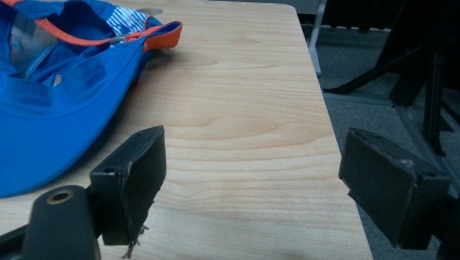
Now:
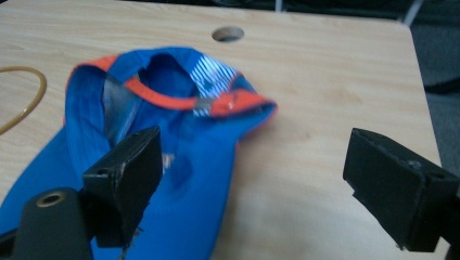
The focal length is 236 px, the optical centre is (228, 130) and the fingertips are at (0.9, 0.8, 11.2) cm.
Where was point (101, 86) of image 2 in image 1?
[8, 30]
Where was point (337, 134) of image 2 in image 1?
[240, 59]
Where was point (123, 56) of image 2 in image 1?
[32, 1]
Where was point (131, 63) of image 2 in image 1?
[43, 8]
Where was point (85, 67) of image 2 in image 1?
out of view
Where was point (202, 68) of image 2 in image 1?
[118, 15]
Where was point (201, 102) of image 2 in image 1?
[117, 37]
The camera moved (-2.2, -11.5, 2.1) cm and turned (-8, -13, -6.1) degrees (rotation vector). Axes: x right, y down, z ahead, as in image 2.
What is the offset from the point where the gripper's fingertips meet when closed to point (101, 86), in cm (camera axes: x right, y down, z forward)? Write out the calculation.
In image 1: (8, 30)
Lens distortion: small
With the camera's turn undone = (8, 30) rotated by (8, 13, 6.1) degrees = (92, -10)
Shift in y = -10 - 86 = -96 px
Pixels from centre = -10 - 130 = -140 px
Depth = (focal length * move down - pixels from centre * move ahead) / shift = (236 * (-11.5) - (-140) * 2.1) / (-96) = (-2714 - (-294)) / (-96) = -2420 / (-96) = 25.2 cm
Right of the camera ~ -13.7 cm
Down from the camera ~ -4.8 cm
Offset = (right, down, depth) - fingertips = (-13.7, -4.8, 25.2) - (0.9, 0.8, 11.2) = (-14.6, -5.6, 14.0) cm
Would the fingertips close on that exact spot? no
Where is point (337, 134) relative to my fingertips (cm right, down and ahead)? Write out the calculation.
In image 1: (240, 59)
Lens distortion: small
With the camera's turn undone = (240, 59) rotated by (8, 13, 6.1) degrees = (308, 22)
Shift in y = 22 - 134 = -112 px
Pixels from centre = 22 - 130 = -108 px
Depth = (focal length * move down - pixels from centre * move ahead) / shift = (236 * (-11.5) - (-108) * 2.1) / (-112) = (-2714 - (-226.8)) / (-112) = -2487.2 / (-112) = 22.2 cm
Right of the camera = (x - centre x) * depth / focal length = (337 - 228) * 22.2 / 236 = 10.3 cm
Down from the camera = (y - centre y) * depth / focal length = (134 - 130) * 22.2 / 236 = 0.4 cm
Offset = (right, down, depth) - fingertips = (10.3, 0.4, 22.2) - (0.9, 0.8, 11.2) = (9.4, -0.4, 11.0) cm
Would the fingertips close on that exact spot? no
